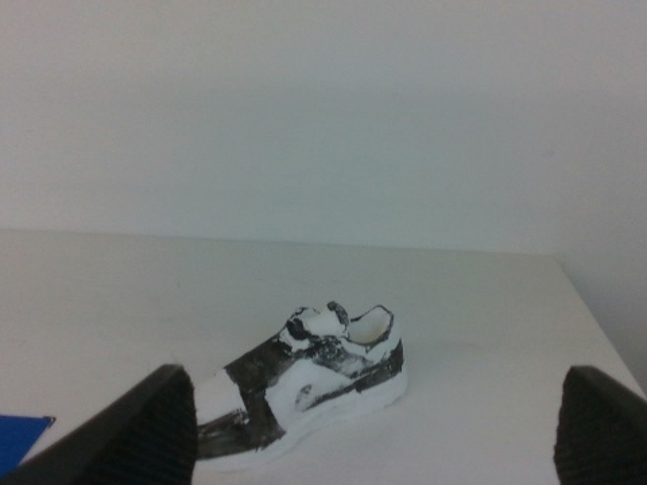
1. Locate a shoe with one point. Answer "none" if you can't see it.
309,373
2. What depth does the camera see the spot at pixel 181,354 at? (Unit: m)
around 0.470 m
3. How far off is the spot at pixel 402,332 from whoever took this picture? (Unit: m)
around 0.501 m
